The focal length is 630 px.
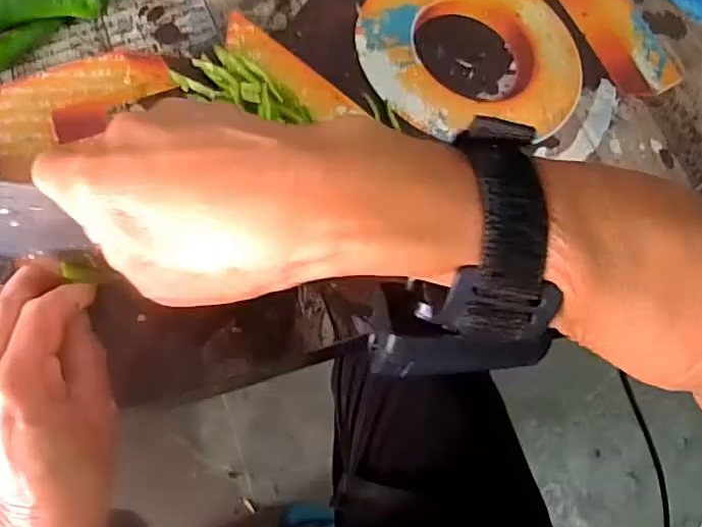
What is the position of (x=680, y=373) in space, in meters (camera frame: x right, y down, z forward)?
(0.124, 0.041, 0.204)

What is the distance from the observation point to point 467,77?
366 millimetres

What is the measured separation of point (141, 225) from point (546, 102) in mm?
276

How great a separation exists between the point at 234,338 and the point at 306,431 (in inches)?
30.18

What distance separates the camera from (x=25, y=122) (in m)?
0.313

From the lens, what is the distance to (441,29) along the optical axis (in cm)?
37.6

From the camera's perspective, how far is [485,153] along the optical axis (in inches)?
7.17

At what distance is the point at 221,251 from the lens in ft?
0.591

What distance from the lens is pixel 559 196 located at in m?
0.182

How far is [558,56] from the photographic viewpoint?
0.383 m

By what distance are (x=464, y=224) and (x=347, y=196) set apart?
3.4cm

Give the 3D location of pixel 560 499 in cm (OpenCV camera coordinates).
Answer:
(40.2, 41.0, 102.3)

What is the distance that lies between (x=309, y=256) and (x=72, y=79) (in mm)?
237

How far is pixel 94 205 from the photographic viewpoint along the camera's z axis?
190 mm

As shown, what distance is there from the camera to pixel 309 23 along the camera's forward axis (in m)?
0.361

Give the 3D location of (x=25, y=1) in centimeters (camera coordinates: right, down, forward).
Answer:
(-18.5, -15.7, 31.0)
